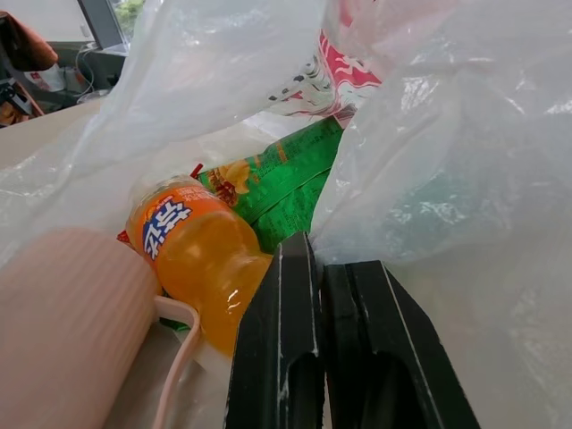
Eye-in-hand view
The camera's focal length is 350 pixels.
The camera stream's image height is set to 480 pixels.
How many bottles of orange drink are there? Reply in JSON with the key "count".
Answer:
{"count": 1}
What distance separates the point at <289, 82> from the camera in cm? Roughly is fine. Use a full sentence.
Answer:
The photo places the point at <289, 82> at a depth of 17 cm.
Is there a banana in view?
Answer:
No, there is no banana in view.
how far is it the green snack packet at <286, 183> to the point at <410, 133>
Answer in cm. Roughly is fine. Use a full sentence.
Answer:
Taking depth into account, the green snack packet at <286, 183> and the point at <410, 133> are 11 cm apart.
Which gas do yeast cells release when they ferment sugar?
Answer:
Yeast cells release carbon dioxide when they ferment sugar.
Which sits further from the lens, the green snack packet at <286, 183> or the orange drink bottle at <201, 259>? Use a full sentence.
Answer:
Depth comparison of the orange drink bottle at <201, 259> and the green snack packet at <286, 183>: the farther is the green snack packet.
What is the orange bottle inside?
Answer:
The orange bottle is inside a translucent plastic bag.
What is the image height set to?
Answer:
The image height is set to 480 pixels.
